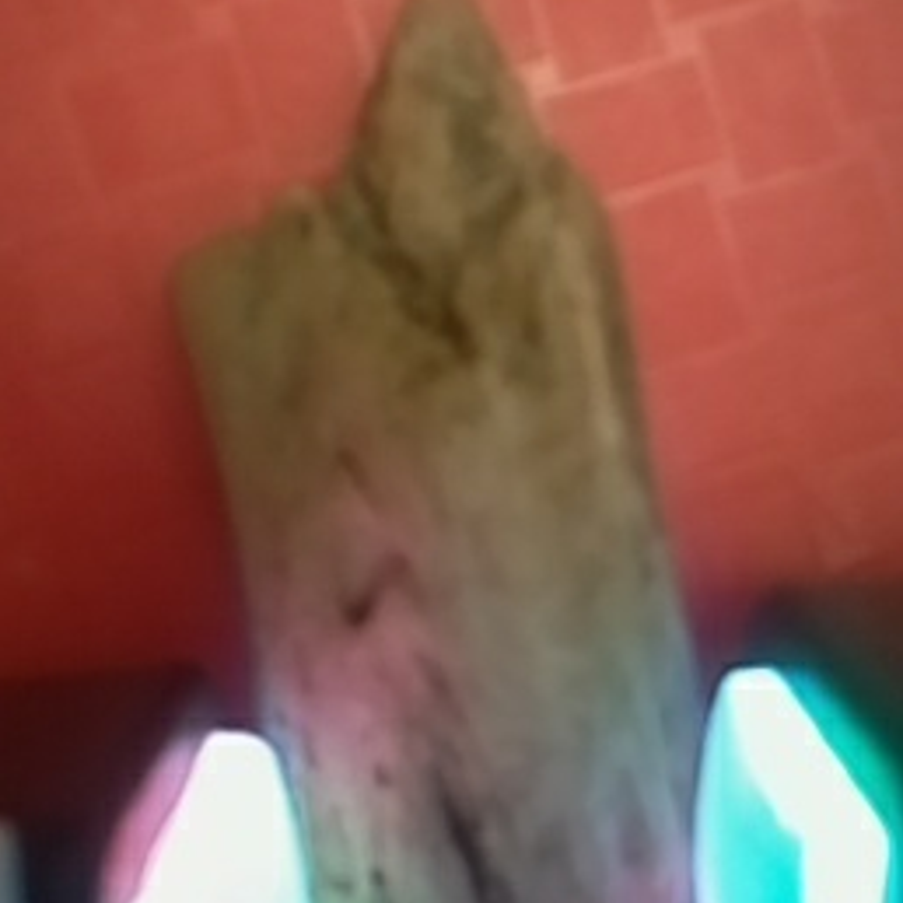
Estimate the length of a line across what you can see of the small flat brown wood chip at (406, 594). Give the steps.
Real size ≈ 2.0 cm
Opposite edges: (251, 620), (669, 552)
Size in pixels = √((669 - 251)² + (620 - 552)²) = 423 px
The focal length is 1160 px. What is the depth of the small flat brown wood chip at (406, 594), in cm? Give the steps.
Distance from the camera = focal length × real size / size in pixels = 1160 × 2.0 / 423 = 5.5 cm
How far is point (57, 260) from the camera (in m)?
0.060
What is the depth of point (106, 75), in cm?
6.0
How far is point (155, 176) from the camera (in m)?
0.061
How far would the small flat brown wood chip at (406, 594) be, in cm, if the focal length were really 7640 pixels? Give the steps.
Distance from the camera = focal length × real size / size in pixels = 7640 × 2.0 / 423 = 36.1 cm
